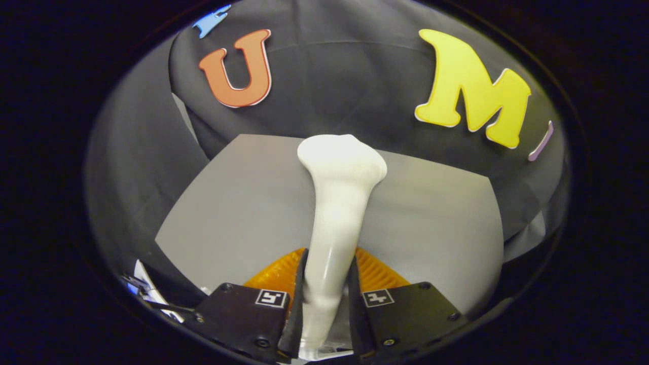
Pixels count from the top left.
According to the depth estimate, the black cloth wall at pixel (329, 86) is thirty centimetres from the camera.
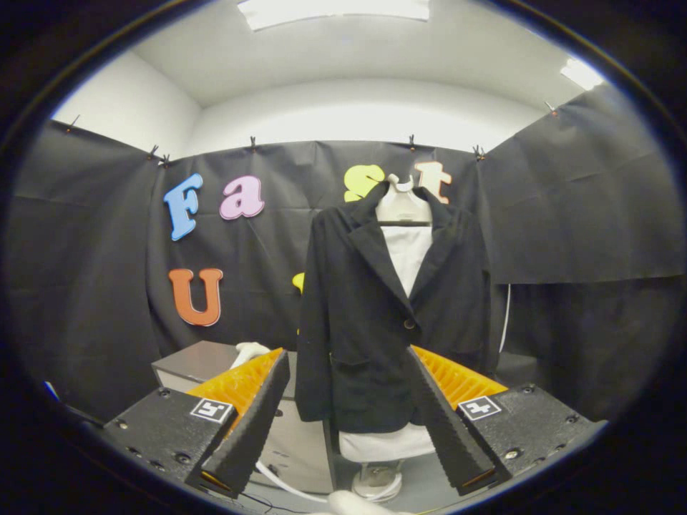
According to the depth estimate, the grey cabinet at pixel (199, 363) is fifty centimetres from the camera.
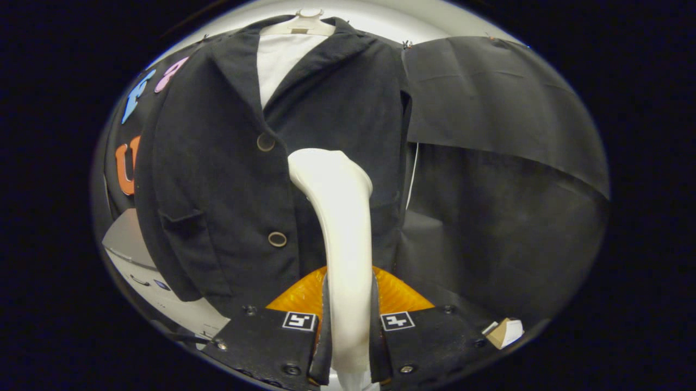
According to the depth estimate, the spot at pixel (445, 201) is sixty-seven centimetres from the camera.
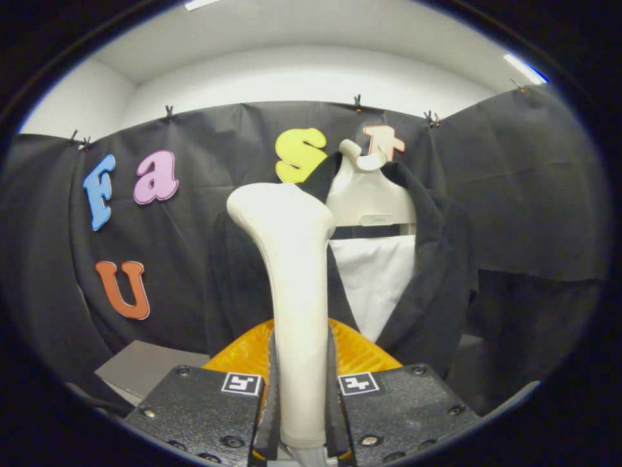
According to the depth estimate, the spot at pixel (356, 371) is seven centimetres from the camera.
